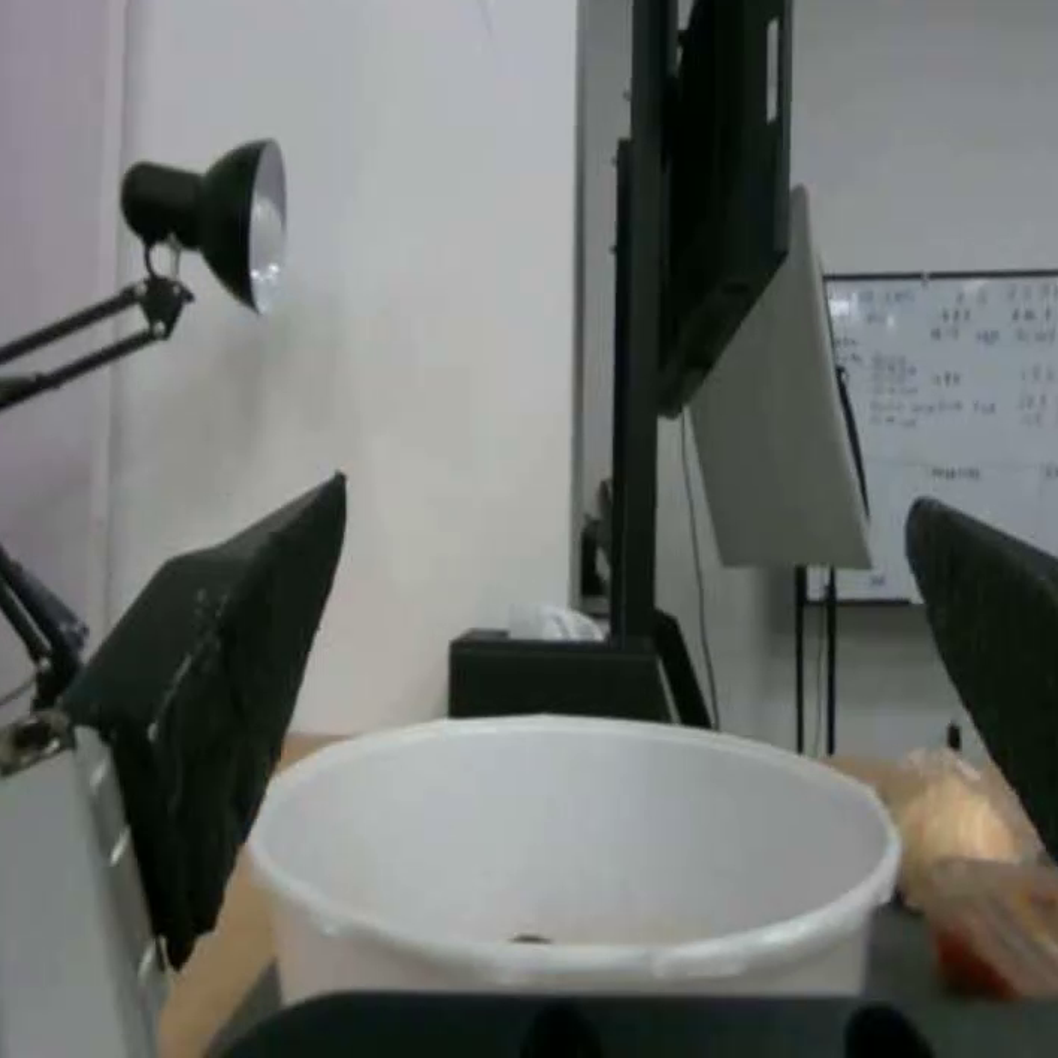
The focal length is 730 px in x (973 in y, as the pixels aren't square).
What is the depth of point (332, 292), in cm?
82.9
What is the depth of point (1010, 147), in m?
2.784
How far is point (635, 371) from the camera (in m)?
0.945
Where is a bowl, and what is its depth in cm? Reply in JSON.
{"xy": [568, 849], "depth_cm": 36.5}
